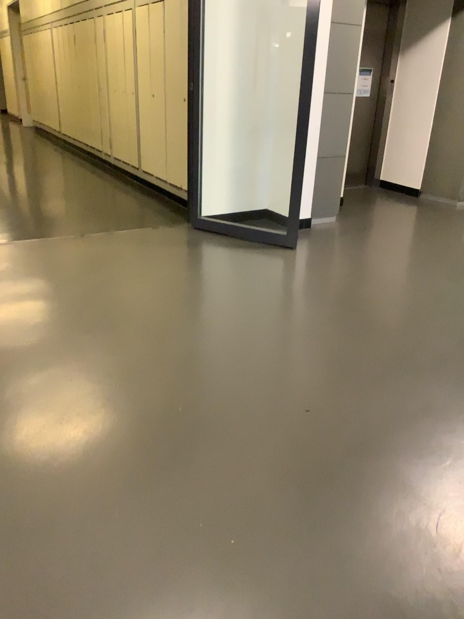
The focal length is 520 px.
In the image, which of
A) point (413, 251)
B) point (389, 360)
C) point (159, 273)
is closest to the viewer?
point (389, 360)

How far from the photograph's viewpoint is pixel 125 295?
3.02m

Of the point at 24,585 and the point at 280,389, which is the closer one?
the point at 24,585

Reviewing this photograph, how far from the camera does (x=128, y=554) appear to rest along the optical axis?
139 cm

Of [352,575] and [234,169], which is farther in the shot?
[234,169]

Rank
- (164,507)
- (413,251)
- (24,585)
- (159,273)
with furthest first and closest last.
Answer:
(413,251), (159,273), (164,507), (24,585)

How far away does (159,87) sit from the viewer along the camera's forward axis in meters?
4.93

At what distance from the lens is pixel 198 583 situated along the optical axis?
1316 mm

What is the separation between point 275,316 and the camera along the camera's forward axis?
110 inches

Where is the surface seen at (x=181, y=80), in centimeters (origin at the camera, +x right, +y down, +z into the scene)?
(-45, -203, 470)

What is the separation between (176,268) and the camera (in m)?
3.46

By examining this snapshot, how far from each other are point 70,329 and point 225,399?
969 millimetres

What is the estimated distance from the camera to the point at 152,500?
61.9 inches

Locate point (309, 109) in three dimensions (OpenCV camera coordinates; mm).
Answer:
(625, -1548, 4121)

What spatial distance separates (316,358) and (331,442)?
600 mm

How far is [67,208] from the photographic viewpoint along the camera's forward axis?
4758mm

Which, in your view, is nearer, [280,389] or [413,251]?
[280,389]

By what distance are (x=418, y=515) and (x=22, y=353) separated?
5.80 ft

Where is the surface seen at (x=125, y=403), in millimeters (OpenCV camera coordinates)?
(-416, 399, 2035)

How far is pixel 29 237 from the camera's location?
3986mm

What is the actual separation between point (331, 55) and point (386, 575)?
380 centimetres

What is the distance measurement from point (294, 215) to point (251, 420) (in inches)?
106

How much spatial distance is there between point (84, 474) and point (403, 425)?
1170 mm
